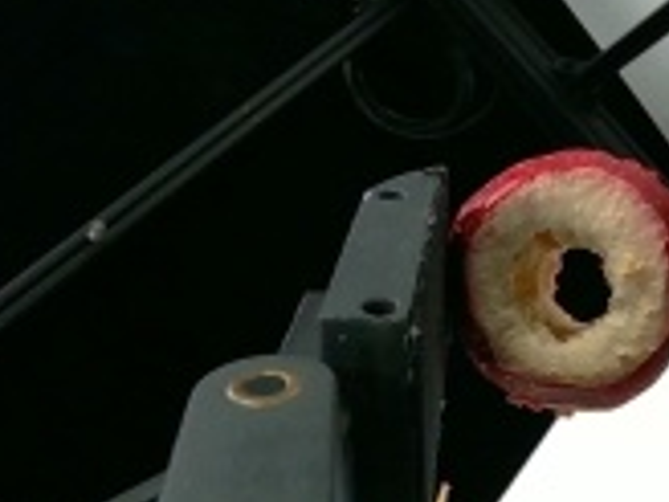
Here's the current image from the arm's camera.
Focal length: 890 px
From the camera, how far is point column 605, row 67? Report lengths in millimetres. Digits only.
1469
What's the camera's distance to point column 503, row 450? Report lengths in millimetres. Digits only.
1488
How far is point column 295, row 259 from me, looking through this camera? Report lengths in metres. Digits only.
1.444
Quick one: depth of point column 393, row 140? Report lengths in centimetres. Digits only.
155.6
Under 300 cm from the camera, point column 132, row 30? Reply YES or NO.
YES
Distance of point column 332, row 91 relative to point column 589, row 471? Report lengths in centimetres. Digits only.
112.8
